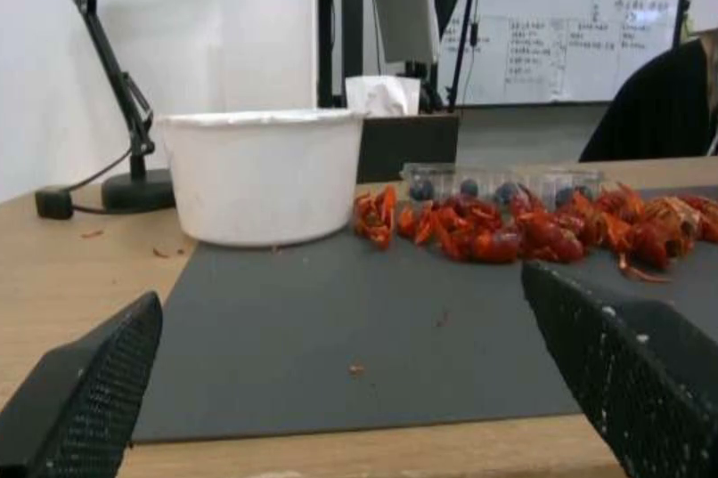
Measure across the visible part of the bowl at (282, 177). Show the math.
Real span ≈ 18.2 cm
Opposite edges: (171, 182), (357, 174)
Span in the image = √((357 − 171)² + (182 − 174)²) = 186 px
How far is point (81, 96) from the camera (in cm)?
75.6
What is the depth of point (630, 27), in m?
2.498
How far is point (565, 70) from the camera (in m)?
2.534
